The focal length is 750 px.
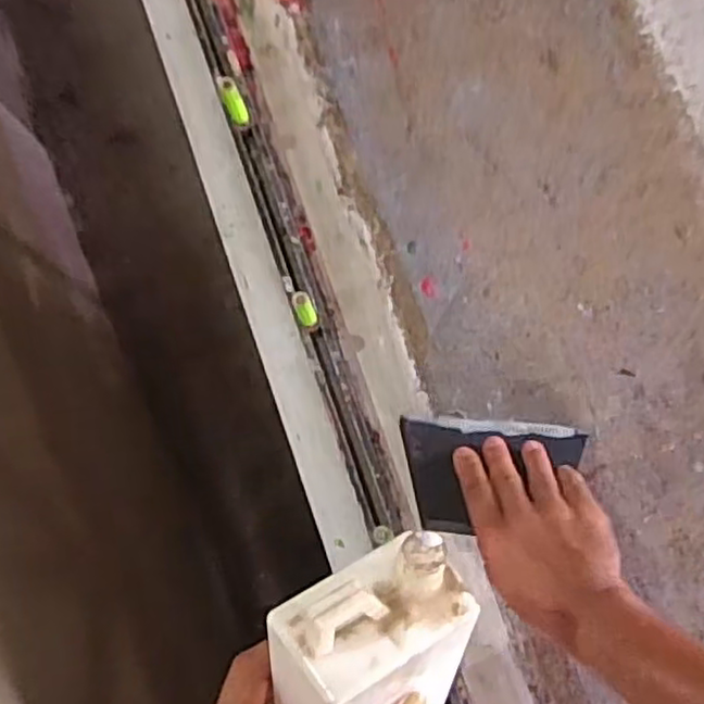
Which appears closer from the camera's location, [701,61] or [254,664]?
[254,664]

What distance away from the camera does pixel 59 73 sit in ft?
5.539

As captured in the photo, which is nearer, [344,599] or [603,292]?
[344,599]

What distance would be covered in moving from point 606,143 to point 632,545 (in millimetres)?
344

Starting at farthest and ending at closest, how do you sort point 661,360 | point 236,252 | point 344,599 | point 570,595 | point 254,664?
point 236,252 → point 661,360 → point 570,595 → point 254,664 → point 344,599

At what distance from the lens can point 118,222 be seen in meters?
1.588

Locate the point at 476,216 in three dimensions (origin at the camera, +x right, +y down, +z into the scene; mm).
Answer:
(110, -109, 672)

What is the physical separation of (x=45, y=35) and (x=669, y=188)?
4.771ft

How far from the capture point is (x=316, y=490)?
2.038 feet

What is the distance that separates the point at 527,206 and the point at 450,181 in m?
0.070

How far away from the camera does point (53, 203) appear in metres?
1.600

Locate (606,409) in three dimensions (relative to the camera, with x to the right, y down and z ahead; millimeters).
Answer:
(213, 51, 611)

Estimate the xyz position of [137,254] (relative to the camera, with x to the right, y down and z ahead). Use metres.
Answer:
(-0.420, -0.175, 1.594)

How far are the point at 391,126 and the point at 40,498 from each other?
1.843ft

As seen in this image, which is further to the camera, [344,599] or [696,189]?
[696,189]

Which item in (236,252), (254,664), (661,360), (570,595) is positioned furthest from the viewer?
(236,252)

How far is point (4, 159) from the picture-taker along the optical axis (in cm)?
134.9

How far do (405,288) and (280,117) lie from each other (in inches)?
7.44

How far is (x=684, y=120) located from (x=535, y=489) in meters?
0.362

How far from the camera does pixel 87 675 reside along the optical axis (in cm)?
73.1

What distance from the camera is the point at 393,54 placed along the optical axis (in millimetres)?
719

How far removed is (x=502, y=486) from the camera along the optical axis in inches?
20.83

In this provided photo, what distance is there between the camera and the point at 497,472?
54.0cm
